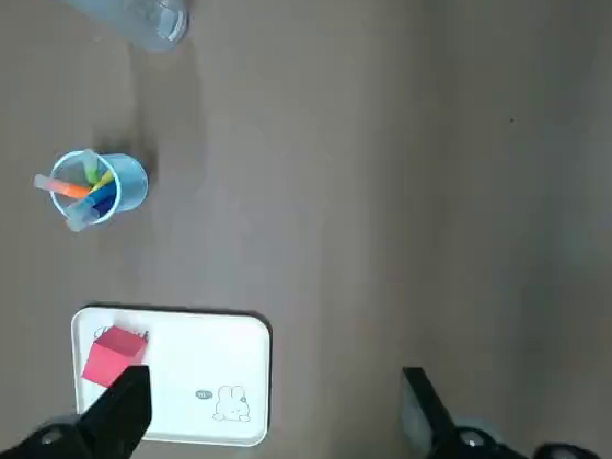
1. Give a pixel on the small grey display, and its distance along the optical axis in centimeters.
I can't see the small grey display here.
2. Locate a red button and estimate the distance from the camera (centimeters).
I can't spot any red button.
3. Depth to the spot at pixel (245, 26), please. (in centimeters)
It's about 56.9 centimeters away.
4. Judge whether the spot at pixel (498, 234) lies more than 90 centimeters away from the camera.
No.
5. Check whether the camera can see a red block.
Yes.
